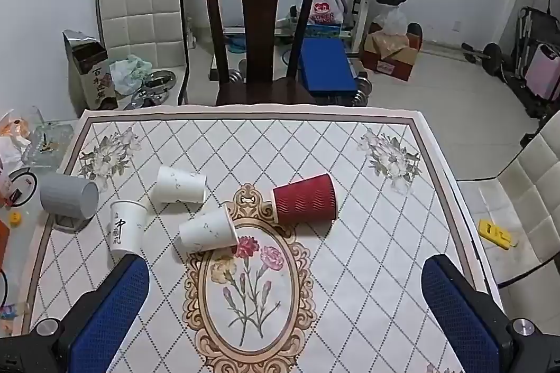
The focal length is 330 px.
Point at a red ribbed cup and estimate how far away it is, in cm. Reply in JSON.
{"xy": [304, 199], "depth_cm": 55.1}
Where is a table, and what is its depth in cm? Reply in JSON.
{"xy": [340, 358], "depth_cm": 44.0}
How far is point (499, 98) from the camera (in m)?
2.294
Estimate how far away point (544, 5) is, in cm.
213.5
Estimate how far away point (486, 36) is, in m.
2.554
